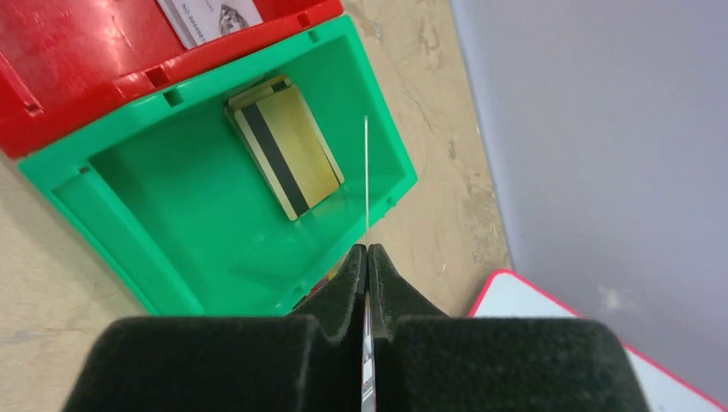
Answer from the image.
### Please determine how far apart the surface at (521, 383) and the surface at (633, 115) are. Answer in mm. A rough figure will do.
approximately 465 mm

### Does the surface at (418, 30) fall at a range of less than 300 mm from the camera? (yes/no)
no

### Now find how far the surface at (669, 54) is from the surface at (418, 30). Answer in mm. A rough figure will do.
approximately 243 mm

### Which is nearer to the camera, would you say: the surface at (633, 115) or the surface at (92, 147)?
the surface at (92, 147)

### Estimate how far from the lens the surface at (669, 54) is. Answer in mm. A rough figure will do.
approximately 352 mm

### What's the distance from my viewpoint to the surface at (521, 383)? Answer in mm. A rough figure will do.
approximately 31 mm

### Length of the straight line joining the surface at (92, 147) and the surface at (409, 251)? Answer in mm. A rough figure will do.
approximately 286 mm

